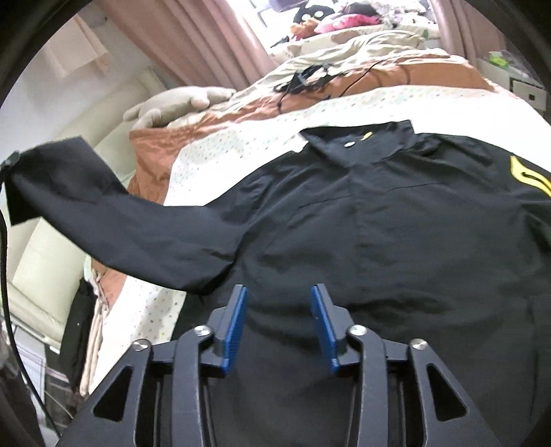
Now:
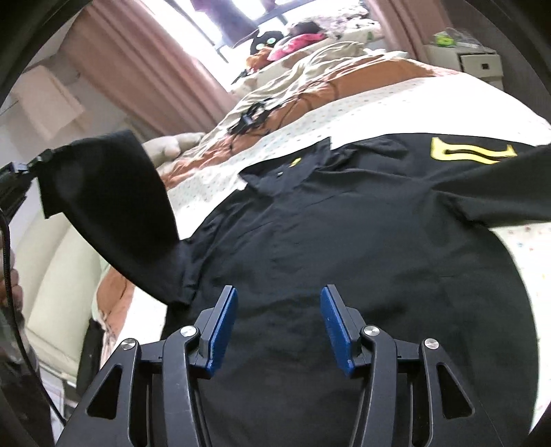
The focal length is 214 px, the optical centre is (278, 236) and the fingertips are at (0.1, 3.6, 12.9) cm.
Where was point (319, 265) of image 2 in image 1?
[421, 262]
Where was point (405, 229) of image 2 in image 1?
[502, 240]
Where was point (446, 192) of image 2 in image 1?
[532, 214]
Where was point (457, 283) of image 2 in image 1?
[538, 302]
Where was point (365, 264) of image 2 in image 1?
[470, 269]
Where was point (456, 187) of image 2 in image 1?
[540, 212]
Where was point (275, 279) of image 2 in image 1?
[364, 269]
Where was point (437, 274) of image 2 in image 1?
[526, 291]
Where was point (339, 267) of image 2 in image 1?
[444, 268]
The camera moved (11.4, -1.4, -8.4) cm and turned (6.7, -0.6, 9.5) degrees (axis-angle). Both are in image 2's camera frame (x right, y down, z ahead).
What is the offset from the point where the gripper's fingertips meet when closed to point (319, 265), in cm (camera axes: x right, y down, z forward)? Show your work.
Same point in image 1: (421, 262)
Lens distortion: too large to triangulate
Estimated depth ≈ 28.0 cm
Right of the camera = (x - centre x) · depth / focal length = (319 - 278) · 28.0 / 214 = 5.4 cm
Down from the camera = (y - centre y) · depth / focal length = (265 - 236) · 28.0 / 214 = 3.8 cm
From the fingertips = (right, down, depth) - fingertips = (5.4, 3.8, 28.0) - (0.1, 3.6, 12.9) = (5.3, 0.2, 15.1) cm
Between the fingers? no
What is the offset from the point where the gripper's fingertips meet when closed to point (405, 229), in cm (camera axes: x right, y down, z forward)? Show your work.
Same point in image 1: (502, 240)
Lens distortion: too large to triangulate
Estimated depth ≈ 23.1 cm
Right of the camera ≈ 15.6 cm
Down from the camera ≈ -0.9 cm
From the fingertips = (right, down, depth) - fingertips = (15.6, -0.9, 23.1) - (0.1, 3.6, 12.9) = (15.5, -4.5, 10.2) cm
Between the fingers? no
